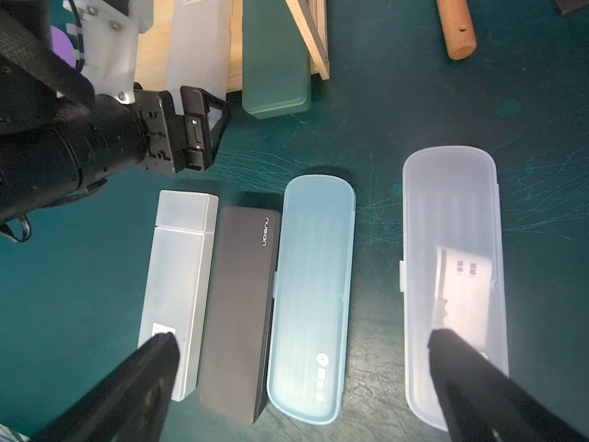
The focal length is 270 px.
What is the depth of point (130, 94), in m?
0.21
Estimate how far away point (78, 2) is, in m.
0.18
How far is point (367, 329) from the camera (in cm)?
26.1
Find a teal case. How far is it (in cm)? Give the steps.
Position in the image: (306, 365)
Endpoints: (274, 296), (348, 302)
Span in the image = sqrt((348 - 274)^2 + (302 - 296)^2) = 74 px
True span: about 7.6 cm
Distance = focal length * true span / span in the image = 270 * 7.6 / 74 = 27.7 cm
